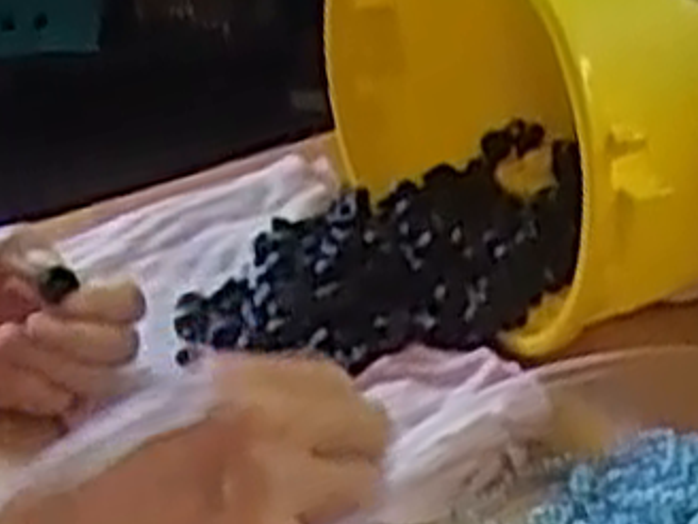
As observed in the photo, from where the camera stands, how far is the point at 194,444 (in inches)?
18.85

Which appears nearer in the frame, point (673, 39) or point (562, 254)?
point (673, 39)

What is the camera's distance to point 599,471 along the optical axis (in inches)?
23.44

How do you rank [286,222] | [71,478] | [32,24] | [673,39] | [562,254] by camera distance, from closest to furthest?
1. [71,478]
2. [673,39]
3. [562,254]
4. [286,222]
5. [32,24]

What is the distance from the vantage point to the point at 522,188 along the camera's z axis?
30.79 inches

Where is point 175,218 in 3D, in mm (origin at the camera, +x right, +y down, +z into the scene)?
(-83, -21, 815)

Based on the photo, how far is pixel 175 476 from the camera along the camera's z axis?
0.48 meters

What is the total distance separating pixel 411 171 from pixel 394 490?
232mm

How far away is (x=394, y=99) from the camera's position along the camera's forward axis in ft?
2.60

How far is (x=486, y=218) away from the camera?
0.76 metres

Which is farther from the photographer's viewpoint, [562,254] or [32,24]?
[32,24]

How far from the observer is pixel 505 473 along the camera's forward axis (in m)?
0.62

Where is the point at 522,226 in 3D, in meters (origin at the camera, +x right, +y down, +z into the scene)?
(0.078, -0.016, 0.747)

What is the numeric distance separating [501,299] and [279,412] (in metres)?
0.24

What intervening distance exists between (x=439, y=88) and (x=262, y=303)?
0.14m

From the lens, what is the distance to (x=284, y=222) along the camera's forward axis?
78.1cm

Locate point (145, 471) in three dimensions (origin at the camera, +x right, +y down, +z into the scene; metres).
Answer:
(-0.057, 0.060, 0.478)

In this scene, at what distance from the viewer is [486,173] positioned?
0.80 m

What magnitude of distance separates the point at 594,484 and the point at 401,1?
0.28 m

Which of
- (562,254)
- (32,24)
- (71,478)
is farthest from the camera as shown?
(32,24)

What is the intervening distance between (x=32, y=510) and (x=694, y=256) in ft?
1.00

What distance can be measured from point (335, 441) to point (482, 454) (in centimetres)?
12.9
